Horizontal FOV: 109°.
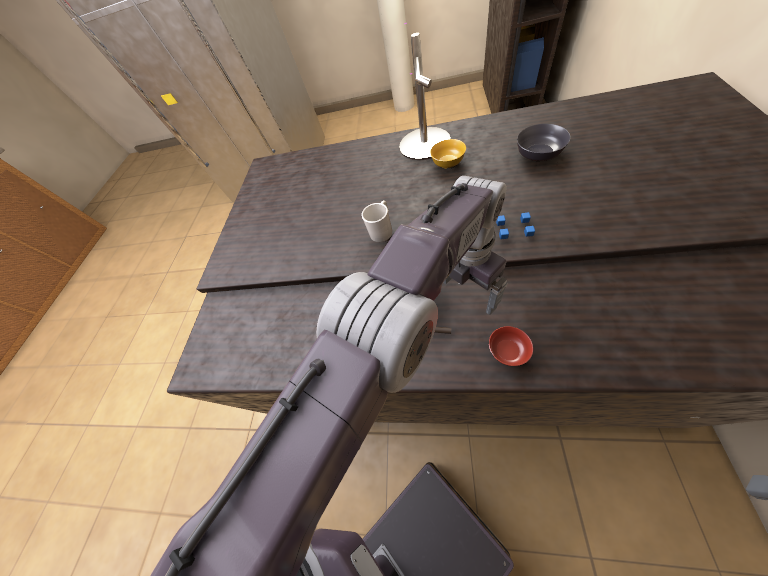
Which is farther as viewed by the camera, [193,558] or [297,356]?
[297,356]

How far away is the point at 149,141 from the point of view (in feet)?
12.133

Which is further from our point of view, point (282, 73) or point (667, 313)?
point (282, 73)

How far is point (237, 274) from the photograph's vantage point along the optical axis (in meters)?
0.944

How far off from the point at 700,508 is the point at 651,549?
0.827 feet

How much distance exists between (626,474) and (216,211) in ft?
11.325

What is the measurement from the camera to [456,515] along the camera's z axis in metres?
1.002

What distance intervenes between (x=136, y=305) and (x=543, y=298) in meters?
2.915

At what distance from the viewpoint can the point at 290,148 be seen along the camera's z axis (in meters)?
2.213

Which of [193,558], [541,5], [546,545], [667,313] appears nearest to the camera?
[193,558]

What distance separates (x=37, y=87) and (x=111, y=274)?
2.449 m

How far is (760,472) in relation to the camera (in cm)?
99.4

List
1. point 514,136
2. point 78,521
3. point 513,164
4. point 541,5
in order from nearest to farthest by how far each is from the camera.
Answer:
point 513,164
point 514,136
point 78,521
point 541,5

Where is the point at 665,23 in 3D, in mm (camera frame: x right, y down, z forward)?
(1267, -1190, 1234)

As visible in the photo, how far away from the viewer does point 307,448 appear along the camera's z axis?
0.190 meters

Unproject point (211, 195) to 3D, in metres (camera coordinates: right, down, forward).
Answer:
(-1.810, -0.970, 2.877)

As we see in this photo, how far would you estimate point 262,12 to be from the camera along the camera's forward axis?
6.433 ft

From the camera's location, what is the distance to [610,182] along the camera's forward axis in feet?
2.674

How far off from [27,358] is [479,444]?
3.466m

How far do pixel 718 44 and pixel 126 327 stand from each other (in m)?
3.681

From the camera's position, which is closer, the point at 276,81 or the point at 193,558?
the point at 193,558

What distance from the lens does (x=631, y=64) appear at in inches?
57.18

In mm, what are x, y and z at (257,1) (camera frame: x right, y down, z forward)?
(-881, -1995, 1910)
